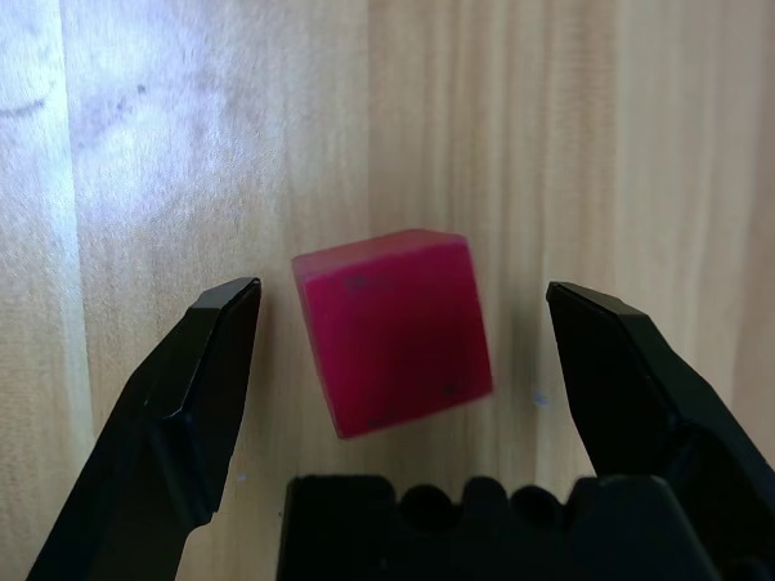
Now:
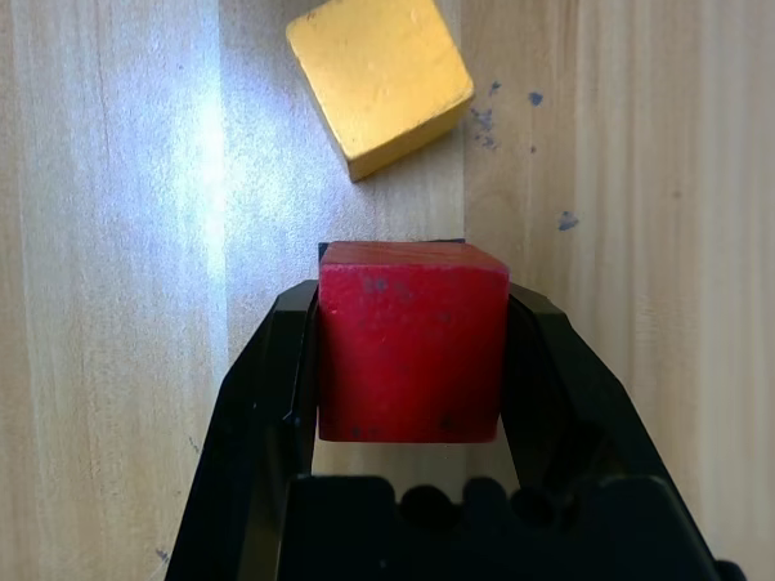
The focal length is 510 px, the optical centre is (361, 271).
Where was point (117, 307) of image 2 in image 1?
out of view
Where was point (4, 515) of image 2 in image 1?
out of view
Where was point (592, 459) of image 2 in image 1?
on the gripper
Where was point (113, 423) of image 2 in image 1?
out of view
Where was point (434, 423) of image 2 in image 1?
moved
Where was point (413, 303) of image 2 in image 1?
moved
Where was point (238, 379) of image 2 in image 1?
on the gripper
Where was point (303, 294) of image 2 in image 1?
on the gripper
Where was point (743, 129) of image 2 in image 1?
out of view
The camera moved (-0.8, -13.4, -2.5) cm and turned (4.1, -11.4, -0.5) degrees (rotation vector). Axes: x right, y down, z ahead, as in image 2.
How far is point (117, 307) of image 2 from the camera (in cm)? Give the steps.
In image 1: out of view, so can't triangulate
Depth ≈ 17.2 cm
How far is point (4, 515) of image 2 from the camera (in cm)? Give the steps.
In image 1: out of view, so can't triangulate
Depth ≈ 16.8 cm
